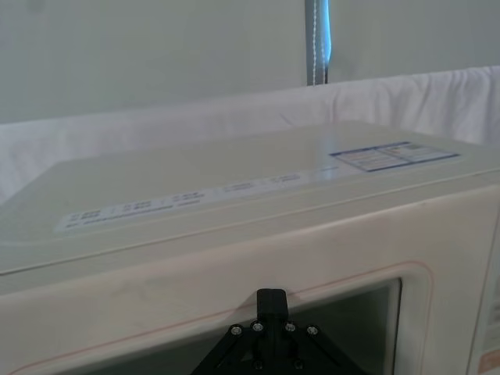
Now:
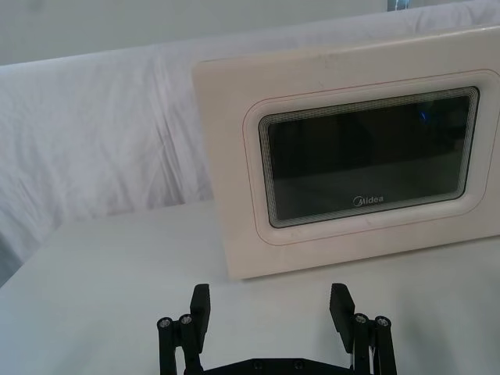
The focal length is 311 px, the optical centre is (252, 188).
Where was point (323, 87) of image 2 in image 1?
[145, 330]
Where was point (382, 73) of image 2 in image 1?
[251, 292]
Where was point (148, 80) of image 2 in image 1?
out of view
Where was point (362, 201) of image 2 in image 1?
out of view
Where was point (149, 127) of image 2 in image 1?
out of view
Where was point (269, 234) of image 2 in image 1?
out of view
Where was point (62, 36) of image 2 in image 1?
out of view
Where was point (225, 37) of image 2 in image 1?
[96, 117]
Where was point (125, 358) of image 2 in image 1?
out of view
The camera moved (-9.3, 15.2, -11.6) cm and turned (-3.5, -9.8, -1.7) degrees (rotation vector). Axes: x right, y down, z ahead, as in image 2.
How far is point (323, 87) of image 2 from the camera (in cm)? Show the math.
Match in image 1: (145, 330)
Lens distortion: small
With the camera's turn undone = (145, 330) rotated by (3.5, 9.8, 1.7) degrees = (200, 300)
Disparity in y = 300 - 87 = 213 px
Pixels from centre = 300 - 188 = 112 px
Depth = (focal length * move down - pixels from centre * move ahead) / disparity = (311 * 15.2 - 112 * (-11.6)) / 213 = (4727.2 - (-1299.2)) / 213 = 6026.4 / 213 = 28.3 cm
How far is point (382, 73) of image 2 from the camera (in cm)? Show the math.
Match in image 1: (251, 292)
Lens distortion: small
With the camera's turn undone = (251, 292) rotated by (3.5, 9.8, 1.7) degrees = (301, 273)
Disparity in y = 273 - 73 = 200 px
Pixels from centre = 273 - 188 = 85 px
Depth = (focal length * move down - pixels from centre * move ahead) / disparity = (311 * 15.2 - 85 * (-11.6)) / 200 = (4727.2 - (-986)) / 200 = 5713.2 / 200 = 28.6 cm
